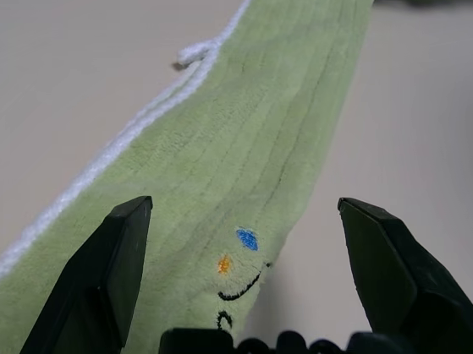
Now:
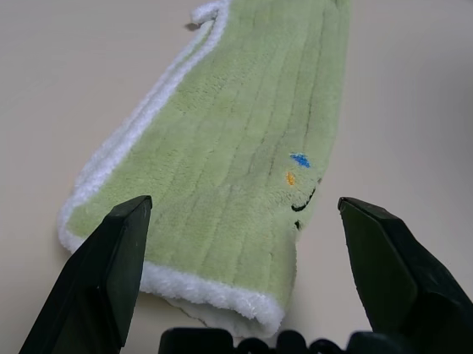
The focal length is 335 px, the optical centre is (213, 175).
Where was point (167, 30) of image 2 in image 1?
[154, 69]
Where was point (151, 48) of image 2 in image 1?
[135, 88]
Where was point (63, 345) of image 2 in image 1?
on the gripper
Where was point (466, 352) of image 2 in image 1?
on the gripper
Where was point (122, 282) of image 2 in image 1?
on the gripper
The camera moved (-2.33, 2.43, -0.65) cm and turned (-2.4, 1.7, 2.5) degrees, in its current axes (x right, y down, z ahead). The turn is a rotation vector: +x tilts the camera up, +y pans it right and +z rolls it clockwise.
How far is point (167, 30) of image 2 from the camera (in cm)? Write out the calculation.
Same point in image 1: (154, 69)
Lens distortion: small
Corrected for the turn = (154, 69) rotated by (2.4, -1.7, -2.5) degrees = (138, 56)
Shift in x = 138 - 167 = -29 px
Pixels from centre = 138 - 213 = -75 px
Depth = (focal length * move right - pixels from centre * move ahead) / shift = (335 * (-2.33) - (-75) * (-0.65)) / (-29) = (-780.55 - 48.75) / (-29) = -829.3 / (-29) = 28.6 cm
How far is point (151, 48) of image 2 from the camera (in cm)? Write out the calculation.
Same point in image 1: (135, 88)
Lens distortion: small
Corrected for the turn = (135, 88) rotated by (2.4, -1.7, -2.5) degrees = (119, 76)
Shift in x = 119 - 151 = -32 px
Pixels from centre = 119 - 213 = -94 px
Depth = (focal length * move right - pixels from centre * move ahead) / shift = (335 * (-2.33) - (-94) * (-0.65)) / (-32) = (-780.55 - 61.1) / (-32) = -841.65 / (-32) = 26.3 cm
